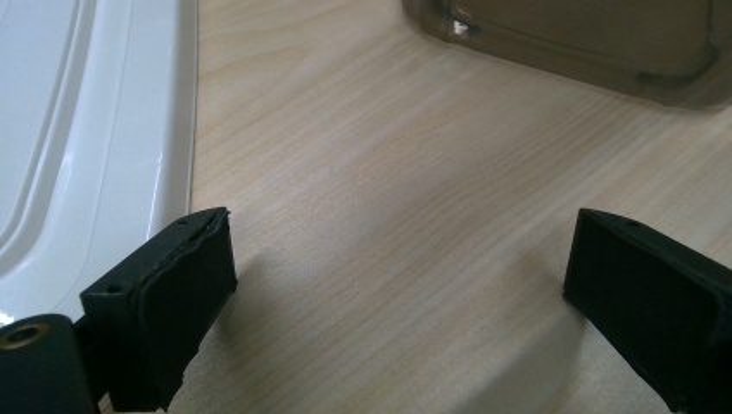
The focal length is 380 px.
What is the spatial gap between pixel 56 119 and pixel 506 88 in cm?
15.3

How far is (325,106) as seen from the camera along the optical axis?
126mm

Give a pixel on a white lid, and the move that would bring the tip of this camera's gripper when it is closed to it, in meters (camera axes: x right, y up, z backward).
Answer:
(78, 130), offset (-0.104, 0.033, -0.008)

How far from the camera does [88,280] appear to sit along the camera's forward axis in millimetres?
99

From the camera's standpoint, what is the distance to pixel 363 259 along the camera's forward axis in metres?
0.10

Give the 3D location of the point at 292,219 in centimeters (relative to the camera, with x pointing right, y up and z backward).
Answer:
(-2.1, -0.4, -10.8)

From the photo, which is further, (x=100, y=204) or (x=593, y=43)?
(x=593, y=43)

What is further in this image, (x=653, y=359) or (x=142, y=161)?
(x=142, y=161)

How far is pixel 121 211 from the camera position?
0.357 ft

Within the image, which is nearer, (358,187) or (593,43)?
(358,187)

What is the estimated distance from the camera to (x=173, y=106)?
126mm

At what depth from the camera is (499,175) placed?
0.11 meters

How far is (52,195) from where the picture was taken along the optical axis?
0.11 m

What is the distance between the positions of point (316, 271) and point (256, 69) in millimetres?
79

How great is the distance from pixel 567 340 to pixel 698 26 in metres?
0.14

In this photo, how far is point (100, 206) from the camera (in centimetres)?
10.9

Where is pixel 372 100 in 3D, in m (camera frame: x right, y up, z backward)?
(0.002, 0.036, -0.127)

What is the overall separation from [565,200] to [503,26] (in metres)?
0.07
